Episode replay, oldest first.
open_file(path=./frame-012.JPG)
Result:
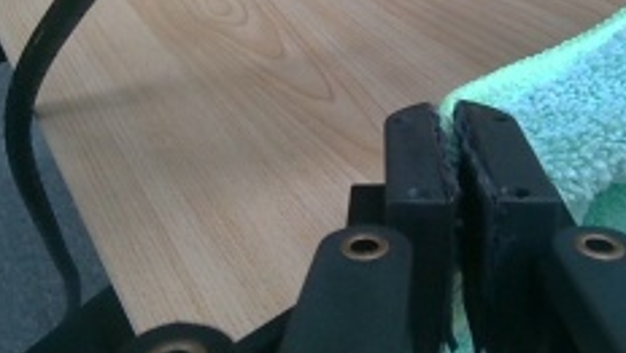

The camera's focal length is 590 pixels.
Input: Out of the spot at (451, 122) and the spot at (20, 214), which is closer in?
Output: The spot at (451, 122).
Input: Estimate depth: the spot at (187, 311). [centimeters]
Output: 19 centimeters.
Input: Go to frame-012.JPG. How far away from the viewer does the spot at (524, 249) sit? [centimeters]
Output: 7 centimeters.
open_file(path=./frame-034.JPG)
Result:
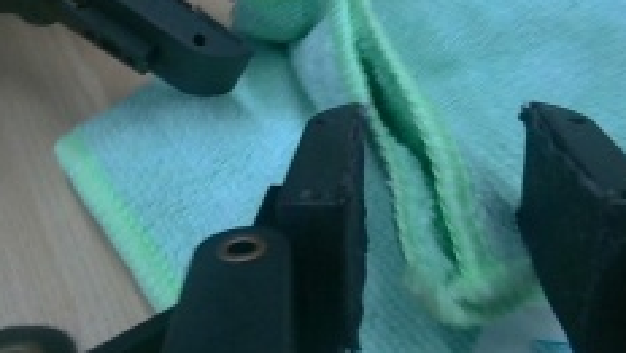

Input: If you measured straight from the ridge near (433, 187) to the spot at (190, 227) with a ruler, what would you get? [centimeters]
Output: 6 centimeters.
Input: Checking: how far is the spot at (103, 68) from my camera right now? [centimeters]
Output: 19 centimeters.
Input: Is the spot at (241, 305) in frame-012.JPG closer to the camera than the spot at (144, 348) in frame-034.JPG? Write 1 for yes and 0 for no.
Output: 0
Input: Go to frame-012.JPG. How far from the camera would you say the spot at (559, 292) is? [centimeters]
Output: 7 centimeters.
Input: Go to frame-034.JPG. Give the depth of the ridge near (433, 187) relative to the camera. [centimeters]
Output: 11 centimeters.
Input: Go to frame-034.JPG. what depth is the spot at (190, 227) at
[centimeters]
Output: 14 centimeters.
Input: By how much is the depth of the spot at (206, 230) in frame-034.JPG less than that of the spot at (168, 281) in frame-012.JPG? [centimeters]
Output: 6 centimeters.
